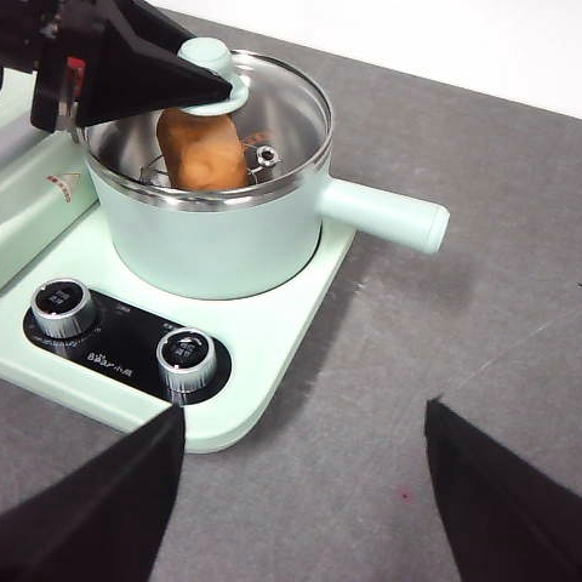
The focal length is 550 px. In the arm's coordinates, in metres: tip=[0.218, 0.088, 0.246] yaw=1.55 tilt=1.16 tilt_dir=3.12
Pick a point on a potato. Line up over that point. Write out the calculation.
Potato: at (200, 148)
Where the gripper would land: below the image
Gap right in the image ≈ -0.066 m
Gap up in the image ≈ 0.240 m
Image right, in the arm's axes = (cos(yaw), sin(yaw)) = (cos(1.55), sin(1.55)) = (0.021, 1.000)
Image up, in the arm's axes = (-sin(yaw), cos(yaw)) = (-1.000, 0.021)
Move = gap right × image right + gap up × image up = -0.066 × (0.021, 1.000) + 0.240 × (-1.000, 0.021) = (-0.241, -0.061) m
Target = tip + move = (0.218, 0.088) + (-0.241, -0.061) = (-0.023, 0.027) m
Distance to move = √((-0.241)² + (-0.061)²) = 0.249 m
Lined up before the move (within 0.02 m)? 0.249 ≥ 0.02, so no
